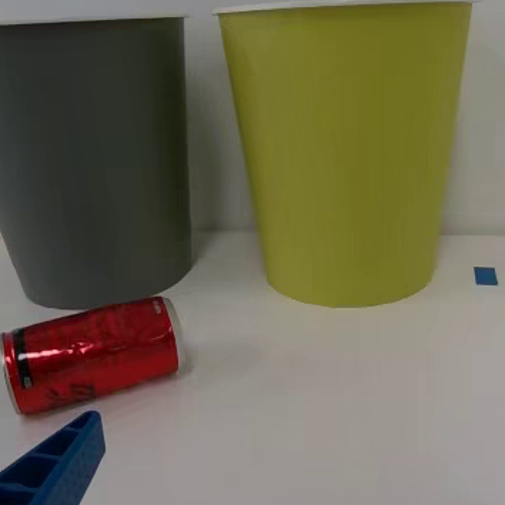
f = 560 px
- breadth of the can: 0.054 meters
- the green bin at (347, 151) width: 0.165 meters
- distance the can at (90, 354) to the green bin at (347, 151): 0.219 meters
